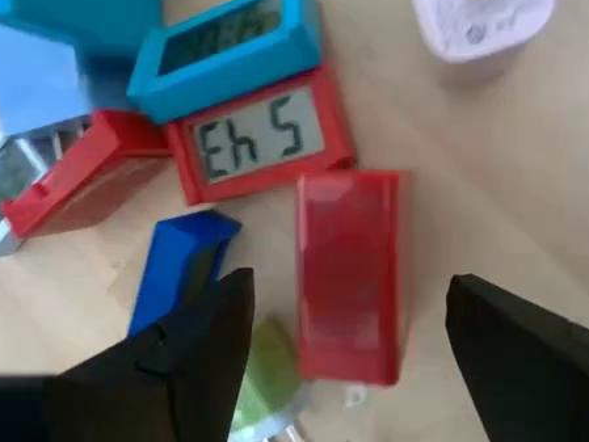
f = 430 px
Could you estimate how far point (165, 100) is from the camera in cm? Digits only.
14.2
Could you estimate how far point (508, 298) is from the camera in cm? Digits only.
8.4
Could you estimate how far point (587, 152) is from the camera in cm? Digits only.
12.0
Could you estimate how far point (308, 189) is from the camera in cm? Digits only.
10.8
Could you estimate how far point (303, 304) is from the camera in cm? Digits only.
11.2
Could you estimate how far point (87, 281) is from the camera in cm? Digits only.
19.6
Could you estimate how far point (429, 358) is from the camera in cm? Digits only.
14.6
